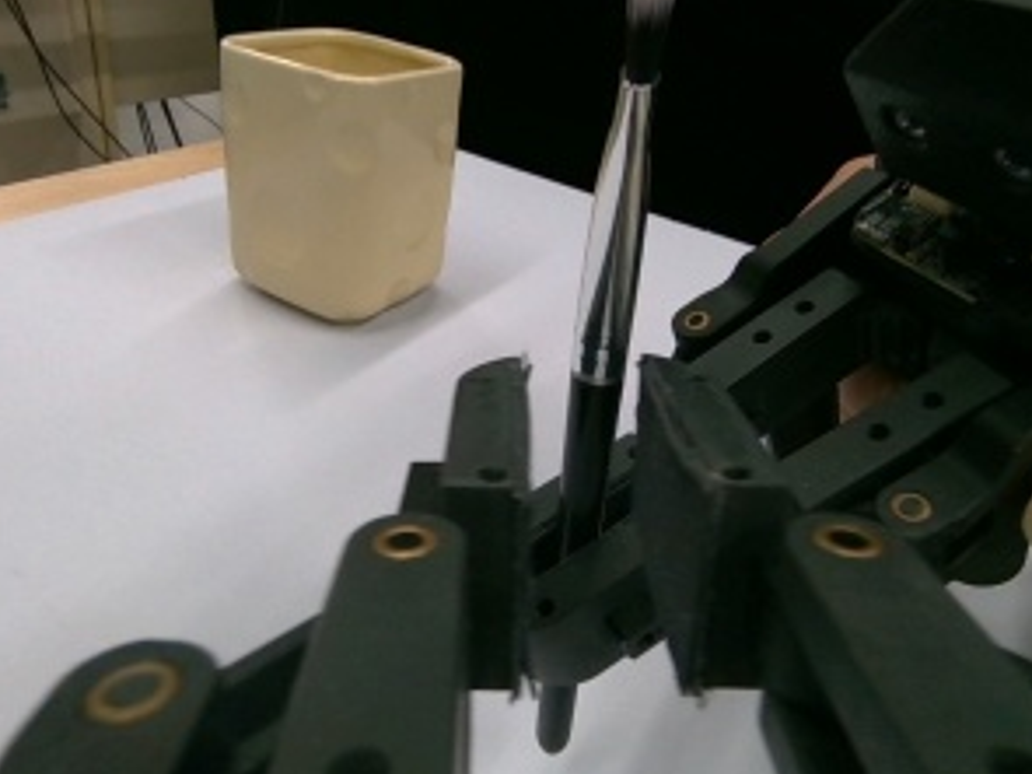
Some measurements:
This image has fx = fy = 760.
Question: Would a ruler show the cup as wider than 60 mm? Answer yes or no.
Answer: Yes.

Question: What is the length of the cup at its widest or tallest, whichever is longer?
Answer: Approx. 139 mm.

